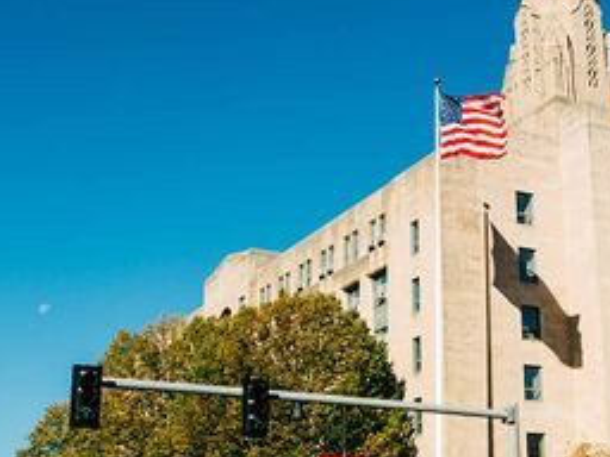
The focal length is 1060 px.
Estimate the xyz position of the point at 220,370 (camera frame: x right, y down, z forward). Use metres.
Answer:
(-4.17, 7.19, 55.14)

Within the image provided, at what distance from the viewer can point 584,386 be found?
204 feet

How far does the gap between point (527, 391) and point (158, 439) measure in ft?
69.2

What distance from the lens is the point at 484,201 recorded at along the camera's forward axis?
63.7 metres

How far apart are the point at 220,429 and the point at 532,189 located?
25.0 m

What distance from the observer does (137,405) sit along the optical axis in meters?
67.9

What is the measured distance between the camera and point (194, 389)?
75.8 ft

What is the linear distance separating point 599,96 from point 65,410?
143 feet

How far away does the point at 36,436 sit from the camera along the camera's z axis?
8014 cm

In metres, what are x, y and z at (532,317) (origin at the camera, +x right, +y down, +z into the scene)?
(13.81, 5.45, 63.66)

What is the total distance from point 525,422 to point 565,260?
37.2 ft

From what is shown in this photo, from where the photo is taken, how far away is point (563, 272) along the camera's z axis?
65550 mm

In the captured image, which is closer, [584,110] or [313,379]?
[313,379]

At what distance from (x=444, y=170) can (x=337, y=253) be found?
16.2m

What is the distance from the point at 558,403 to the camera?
62.2 meters

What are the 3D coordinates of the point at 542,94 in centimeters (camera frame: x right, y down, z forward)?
(1642, -941, 7282)

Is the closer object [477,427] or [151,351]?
[477,427]

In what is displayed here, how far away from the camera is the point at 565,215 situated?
66.6 m

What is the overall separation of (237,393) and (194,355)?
3898 centimetres

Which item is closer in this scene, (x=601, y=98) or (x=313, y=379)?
(x=313, y=379)

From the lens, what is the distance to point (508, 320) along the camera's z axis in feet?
204
